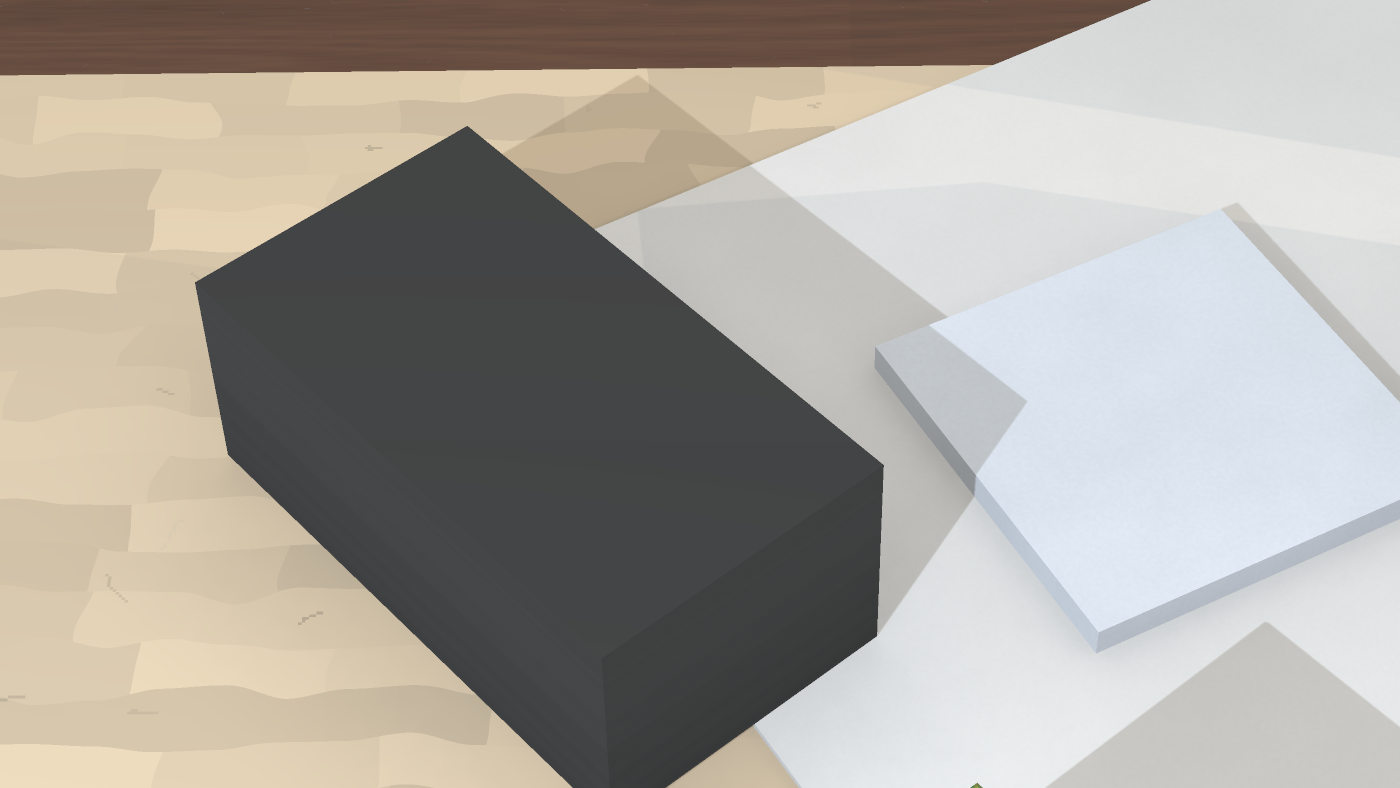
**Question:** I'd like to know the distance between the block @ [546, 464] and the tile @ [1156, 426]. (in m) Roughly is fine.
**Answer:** 0.12 m.

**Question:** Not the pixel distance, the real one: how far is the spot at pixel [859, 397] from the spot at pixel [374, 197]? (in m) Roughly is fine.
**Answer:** 0.10 m.

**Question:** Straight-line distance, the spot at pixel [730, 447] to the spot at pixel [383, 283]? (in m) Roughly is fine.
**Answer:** 0.07 m.

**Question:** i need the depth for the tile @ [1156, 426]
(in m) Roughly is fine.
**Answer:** 0.56 m.

